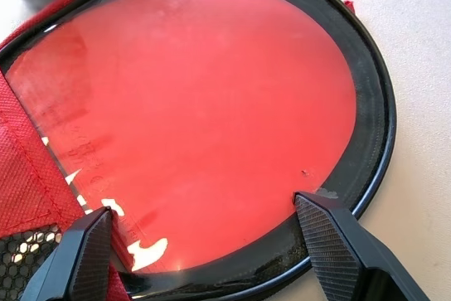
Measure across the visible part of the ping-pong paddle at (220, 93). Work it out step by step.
Real size ≈ 13.6 cm
Opposite edges: (75, 186), (321, 29)
Apparent size = √((321 − 75)² + (186 − 29)²) = 292 px
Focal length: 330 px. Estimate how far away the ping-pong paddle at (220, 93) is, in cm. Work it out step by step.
Depth = focal length × real size / apparent size = 330 × 13.6 / 292 = 15.4 cm
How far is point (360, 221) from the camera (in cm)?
13.7
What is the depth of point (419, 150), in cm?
14.5
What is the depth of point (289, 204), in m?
0.126
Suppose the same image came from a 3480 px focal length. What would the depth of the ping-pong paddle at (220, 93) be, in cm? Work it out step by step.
Depth = focal length × real size / apparent size = 3480 × 13.6 / 292 = 162.1 cm
